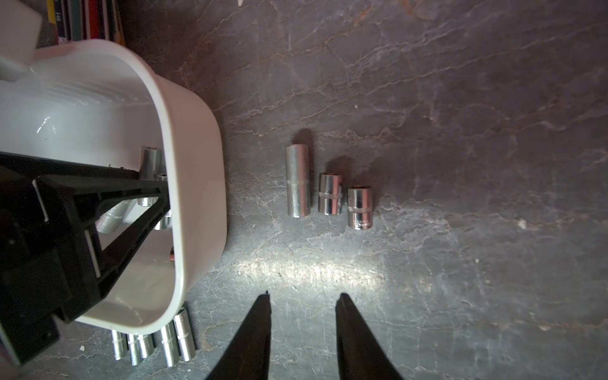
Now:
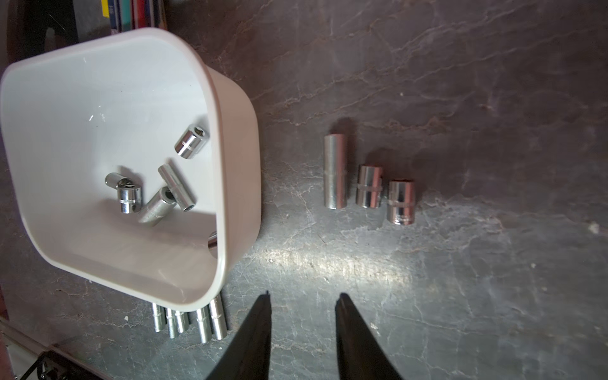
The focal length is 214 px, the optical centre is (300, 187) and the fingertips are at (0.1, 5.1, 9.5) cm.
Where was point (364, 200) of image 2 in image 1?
[326, 207]
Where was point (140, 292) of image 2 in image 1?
[97, 318]
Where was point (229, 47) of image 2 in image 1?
[190, 59]
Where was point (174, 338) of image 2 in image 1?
[138, 364]
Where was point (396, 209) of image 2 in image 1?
[355, 214]
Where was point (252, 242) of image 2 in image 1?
[219, 254]
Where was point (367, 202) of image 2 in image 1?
[328, 210]
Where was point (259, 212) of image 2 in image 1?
[225, 223]
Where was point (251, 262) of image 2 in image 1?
[219, 275]
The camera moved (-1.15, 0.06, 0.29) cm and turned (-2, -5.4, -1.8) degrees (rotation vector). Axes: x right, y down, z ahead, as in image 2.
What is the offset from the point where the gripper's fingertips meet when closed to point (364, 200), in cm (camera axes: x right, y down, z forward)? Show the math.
In image 1: (326, 207)
Lens distortion: small
Corrected for the turn = (326, 207) rotated by (2, 5.4, 1.8) degrees = (346, 201)
Shift in x = 346 - 364 = -18 px
Pixels from centre = 346 - 300 = 46 px
Depth = (focal length * move right - pixels from centre * move ahead) / shift = (214 * (-1.15) - 46 * 0.29) / (-18) = (-246.1 - 13.34) / (-18) = -259.44 / (-18) = 14.4 cm
Right of the camera = (x - centre x) * depth / focal length = (364 - 300) * 14.4 / 214 = 4.3 cm
Down from the camera = (y - centre y) * depth / focal length = (200 - 187) * 14.4 / 214 = 0.9 cm
From the fingertips = (right, down, depth) - fingertips = (4.3, 0.9, 14.4) - (0.1, 5.1, 9.5) = (4.2, -4.2, 4.9) cm
Is that point where the fingertips would close? no
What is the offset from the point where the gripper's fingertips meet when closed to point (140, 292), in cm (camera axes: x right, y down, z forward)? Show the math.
In image 1: (97, 318)
Lens distortion: small
Corrected for the turn = (97, 318) rotated by (2, 5.4, 1.8) degrees = (132, 293)
Shift in x = 132 - 140 = -8 px, too small to triangulate
Depth: about 16.0 cm
Right of the camera: about -12.0 cm
Down from the camera: about 7.3 cm
From the fingertips = (right, down, depth) - fingertips = (-12.0, 7.3, 16.0) - (0.1, 5.1, 9.5) = (-12.1, 2.2, 6.5) cm
Is that point where the fingertips would close? no
